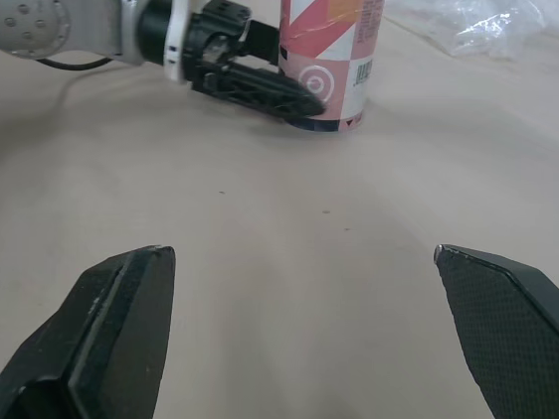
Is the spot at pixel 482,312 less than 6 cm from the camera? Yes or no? no
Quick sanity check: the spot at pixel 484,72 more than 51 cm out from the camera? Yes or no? no
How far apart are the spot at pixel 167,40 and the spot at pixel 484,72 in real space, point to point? approximately 29.8 cm
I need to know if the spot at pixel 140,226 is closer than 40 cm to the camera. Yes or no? yes
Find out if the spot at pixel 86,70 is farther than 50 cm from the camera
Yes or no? no
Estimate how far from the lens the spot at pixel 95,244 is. approximately 18.1 cm
